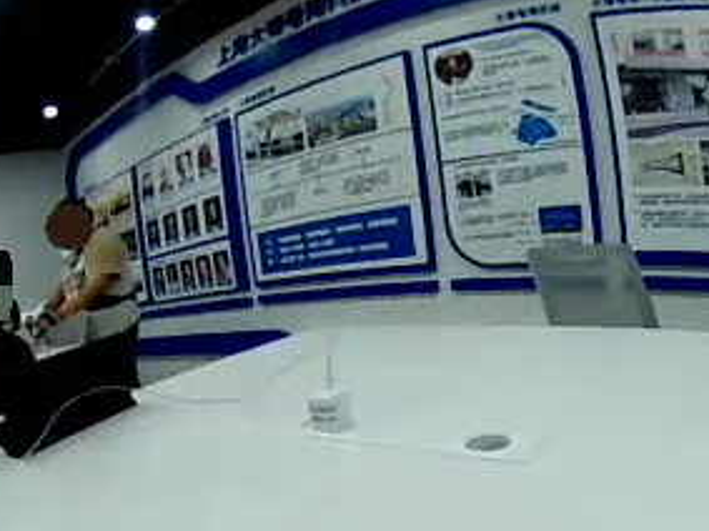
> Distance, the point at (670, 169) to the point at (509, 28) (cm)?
approx 89.4 cm
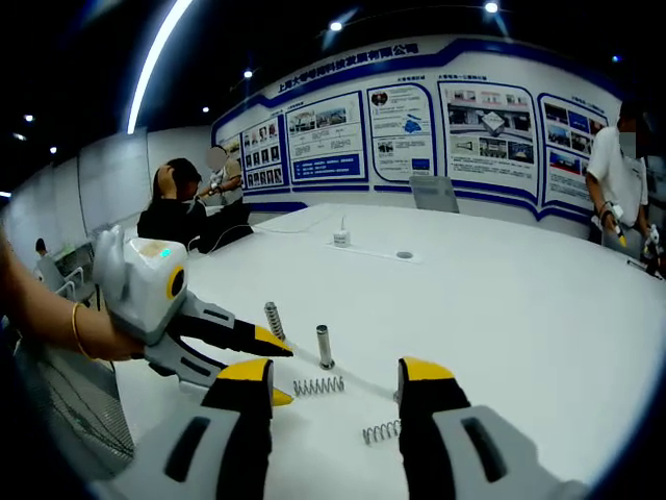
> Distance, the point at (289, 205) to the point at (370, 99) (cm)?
approx 192.0 cm
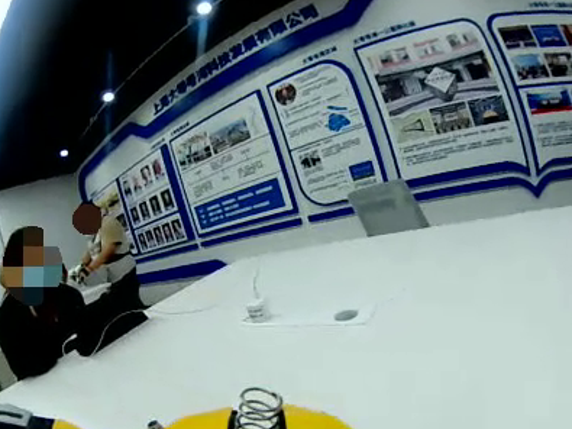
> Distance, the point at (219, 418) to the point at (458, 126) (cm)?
approx 216.0 cm
